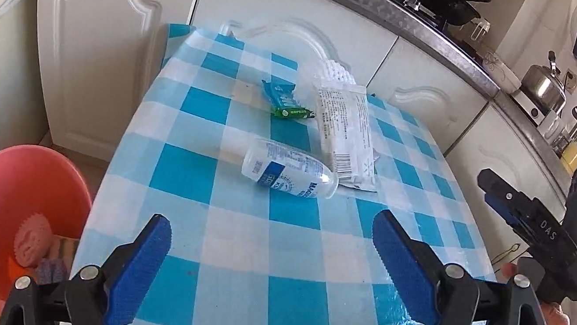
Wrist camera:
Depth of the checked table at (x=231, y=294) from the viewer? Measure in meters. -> 0.178 m
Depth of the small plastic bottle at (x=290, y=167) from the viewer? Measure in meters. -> 0.247 m
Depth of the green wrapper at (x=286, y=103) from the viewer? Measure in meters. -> 0.374 m
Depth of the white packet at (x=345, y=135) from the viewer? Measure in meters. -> 0.315 m
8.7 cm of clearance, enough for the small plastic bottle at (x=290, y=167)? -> yes
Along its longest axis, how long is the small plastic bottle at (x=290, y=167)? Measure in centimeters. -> 9.8 cm
